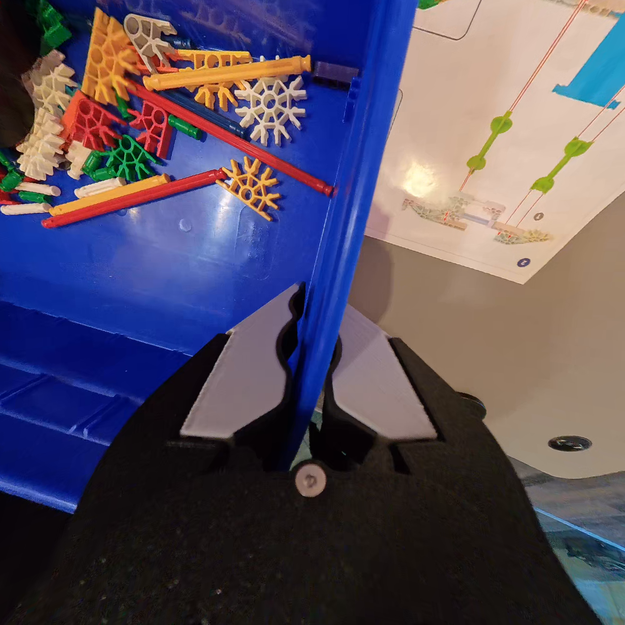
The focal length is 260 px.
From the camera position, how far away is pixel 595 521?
2.120 m

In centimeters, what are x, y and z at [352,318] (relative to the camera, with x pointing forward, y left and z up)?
(10.5, -1.6, -0.2)

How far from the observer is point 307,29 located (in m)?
0.111

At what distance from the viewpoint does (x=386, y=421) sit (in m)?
0.067

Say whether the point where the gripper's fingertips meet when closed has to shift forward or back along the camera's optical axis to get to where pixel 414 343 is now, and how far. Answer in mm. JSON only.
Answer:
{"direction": "forward", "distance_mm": 83}

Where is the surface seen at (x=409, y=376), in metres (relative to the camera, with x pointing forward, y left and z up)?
(0.079, -0.029, -0.019)

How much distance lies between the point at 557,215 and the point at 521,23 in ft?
0.303

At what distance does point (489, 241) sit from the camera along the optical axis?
16.5 cm

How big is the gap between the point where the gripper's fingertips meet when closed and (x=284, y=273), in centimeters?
2.5

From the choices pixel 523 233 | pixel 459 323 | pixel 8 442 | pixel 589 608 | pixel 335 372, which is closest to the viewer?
pixel 589 608

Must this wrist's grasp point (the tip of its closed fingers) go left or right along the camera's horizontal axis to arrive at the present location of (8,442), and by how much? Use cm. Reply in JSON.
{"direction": "left", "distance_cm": 13.1}

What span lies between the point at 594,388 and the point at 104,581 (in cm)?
32.8

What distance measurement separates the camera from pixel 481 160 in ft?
0.456

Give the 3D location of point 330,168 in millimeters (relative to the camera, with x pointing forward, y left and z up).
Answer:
(142, -10, 78)

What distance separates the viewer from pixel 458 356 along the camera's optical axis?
0.234 meters

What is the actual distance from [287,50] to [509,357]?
26.1 cm

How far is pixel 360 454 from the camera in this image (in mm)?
70

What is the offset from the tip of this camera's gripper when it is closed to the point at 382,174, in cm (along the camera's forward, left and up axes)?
(0.2, -4.1, 6.6)

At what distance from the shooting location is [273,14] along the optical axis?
108 mm

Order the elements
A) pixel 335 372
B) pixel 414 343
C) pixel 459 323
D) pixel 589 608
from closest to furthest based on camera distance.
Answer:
pixel 589 608 → pixel 335 372 → pixel 459 323 → pixel 414 343

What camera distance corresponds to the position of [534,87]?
0.116 m

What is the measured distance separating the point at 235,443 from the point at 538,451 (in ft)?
1.263

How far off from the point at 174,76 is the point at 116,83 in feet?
0.103

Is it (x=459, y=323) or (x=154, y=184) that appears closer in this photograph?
(x=154, y=184)

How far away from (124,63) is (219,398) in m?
0.172

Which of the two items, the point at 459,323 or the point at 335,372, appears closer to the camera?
the point at 335,372

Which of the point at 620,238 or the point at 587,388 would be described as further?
the point at 587,388
